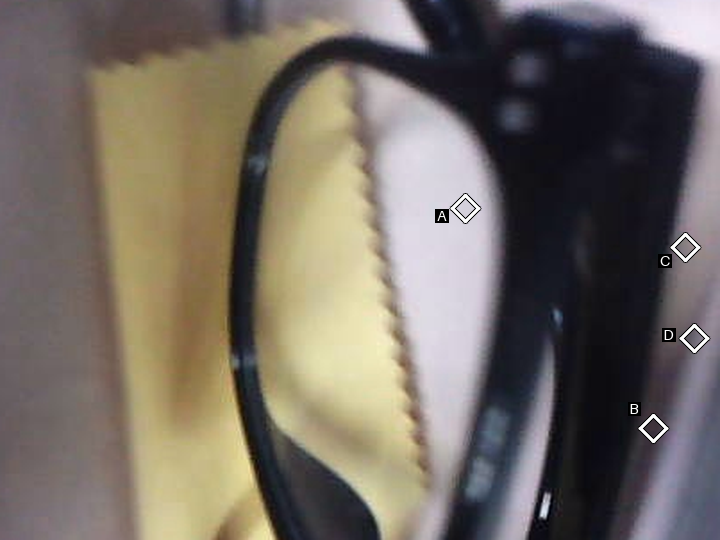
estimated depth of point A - 3.9 in
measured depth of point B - 3.5 in
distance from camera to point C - 3.2 in
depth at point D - 3.3 in
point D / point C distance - 0.4 in
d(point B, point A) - 1.3 in
